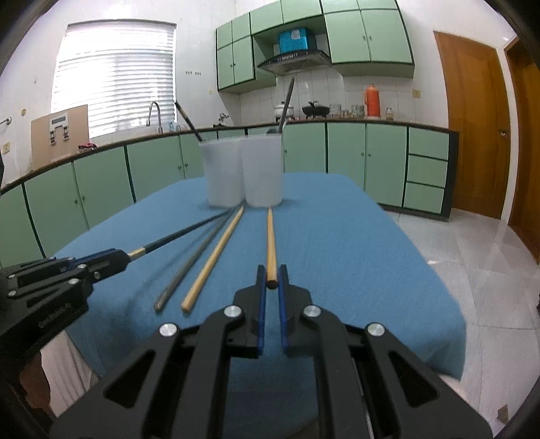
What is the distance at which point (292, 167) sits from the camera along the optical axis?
204.5 centimetres

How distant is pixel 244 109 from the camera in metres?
2.708

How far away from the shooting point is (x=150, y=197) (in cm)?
50.2

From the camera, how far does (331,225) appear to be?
275 mm

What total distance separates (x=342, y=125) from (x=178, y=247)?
176.1cm

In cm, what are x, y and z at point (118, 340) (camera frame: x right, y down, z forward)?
(-12.1, 9.4, 10.8)

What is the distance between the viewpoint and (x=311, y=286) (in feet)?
0.554

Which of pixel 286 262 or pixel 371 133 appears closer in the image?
pixel 286 262

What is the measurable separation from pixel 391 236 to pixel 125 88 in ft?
7.811

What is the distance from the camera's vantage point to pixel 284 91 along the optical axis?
227.5 cm

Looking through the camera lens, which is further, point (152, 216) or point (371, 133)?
point (371, 133)

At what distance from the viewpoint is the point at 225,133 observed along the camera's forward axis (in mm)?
1958

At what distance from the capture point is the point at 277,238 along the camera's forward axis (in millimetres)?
253

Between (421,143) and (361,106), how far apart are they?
2.029 ft

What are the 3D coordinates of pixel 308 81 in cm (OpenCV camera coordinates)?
(43.6, -168.2, 205.6)

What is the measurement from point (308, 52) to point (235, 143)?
1961 millimetres
